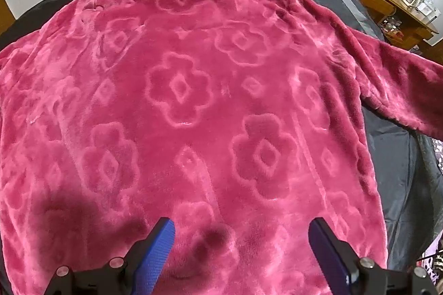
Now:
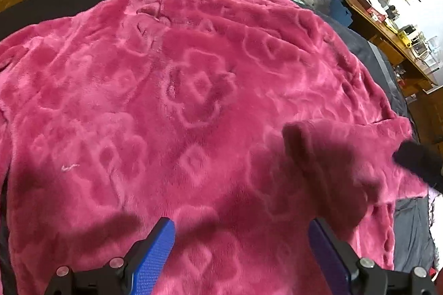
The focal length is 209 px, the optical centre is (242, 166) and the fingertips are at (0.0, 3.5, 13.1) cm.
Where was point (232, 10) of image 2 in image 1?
out of view
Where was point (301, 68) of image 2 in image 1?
[211, 3]
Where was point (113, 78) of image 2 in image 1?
[63, 56]
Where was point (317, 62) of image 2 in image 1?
out of view
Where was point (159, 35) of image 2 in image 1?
[93, 19]
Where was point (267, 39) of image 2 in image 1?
out of view
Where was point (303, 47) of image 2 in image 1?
out of view
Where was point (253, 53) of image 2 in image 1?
[165, 6]
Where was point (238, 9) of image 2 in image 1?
out of view
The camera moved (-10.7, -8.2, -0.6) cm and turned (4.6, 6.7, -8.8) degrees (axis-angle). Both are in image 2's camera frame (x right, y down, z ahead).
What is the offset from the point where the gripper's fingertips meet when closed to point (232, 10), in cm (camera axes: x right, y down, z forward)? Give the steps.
Match in image 1: out of view, so can't triangulate
Estimated depth ≈ 20.8 cm
Right of the camera ≈ -1.2 cm
Down from the camera ≈ -19.4 cm
Offset = (right, down, depth) - fingertips = (-1.2, -19.4, 20.8) - (0.0, 3.5, 13.1) = (-1.2, -22.9, 7.7) cm
Is that point where the fingertips would close? no
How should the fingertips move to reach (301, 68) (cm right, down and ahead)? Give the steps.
Match in image 1: (211, 3)
Lens distortion: too large to triangulate
Estimated depth ≈ 23.1 cm
Right of the camera ≈ 7.4 cm
Down from the camera ≈ -12.1 cm
Offset = (right, down, depth) - fingertips = (7.4, -12.1, 23.1) - (0.0, 3.5, 13.1) = (7.4, -15.6, 10.0) cm
Is that point where the fingertips would close? no
